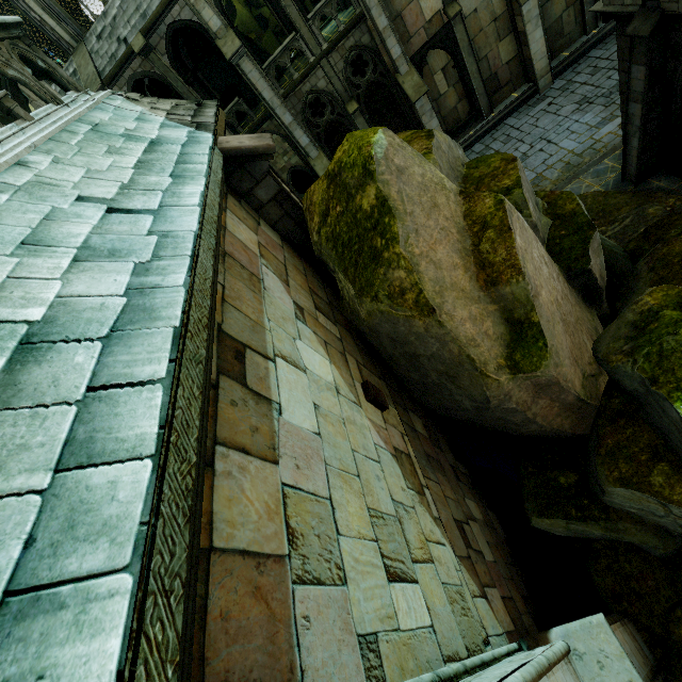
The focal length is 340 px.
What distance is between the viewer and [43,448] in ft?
4.79

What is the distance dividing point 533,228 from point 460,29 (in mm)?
17608

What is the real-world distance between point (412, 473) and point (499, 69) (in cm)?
2282

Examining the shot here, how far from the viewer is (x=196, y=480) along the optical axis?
185 centimetres

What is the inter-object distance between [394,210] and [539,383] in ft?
9.92

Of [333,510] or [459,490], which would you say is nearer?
[333,510]

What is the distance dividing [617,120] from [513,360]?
17374 millimetres

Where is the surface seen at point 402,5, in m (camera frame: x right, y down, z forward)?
(2.87, -15.67, 15.95)

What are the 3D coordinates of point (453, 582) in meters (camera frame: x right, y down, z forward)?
(1.33, 2.86, 4.05)

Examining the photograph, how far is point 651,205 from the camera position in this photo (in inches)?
456

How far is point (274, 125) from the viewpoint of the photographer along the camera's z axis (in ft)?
59.5

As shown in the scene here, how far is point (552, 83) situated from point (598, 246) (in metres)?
19.0

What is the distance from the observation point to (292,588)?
215cm

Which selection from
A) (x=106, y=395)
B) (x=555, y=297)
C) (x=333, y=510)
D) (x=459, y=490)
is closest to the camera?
(x=106, y=395)

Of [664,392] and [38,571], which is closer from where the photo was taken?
[38,571]

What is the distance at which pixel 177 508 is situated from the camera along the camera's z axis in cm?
150

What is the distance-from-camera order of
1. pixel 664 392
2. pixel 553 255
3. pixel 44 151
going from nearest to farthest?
pixel 44 151
pixel 664 392
pixel 553 255

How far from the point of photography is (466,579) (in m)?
4.36

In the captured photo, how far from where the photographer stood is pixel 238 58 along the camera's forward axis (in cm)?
1545

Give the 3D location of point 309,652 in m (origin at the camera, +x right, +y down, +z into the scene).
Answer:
(-0.18, 1.82, 2.00)

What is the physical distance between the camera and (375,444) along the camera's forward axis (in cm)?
451

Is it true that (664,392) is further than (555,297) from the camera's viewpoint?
No

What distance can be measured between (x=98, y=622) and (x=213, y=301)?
7.59 feet
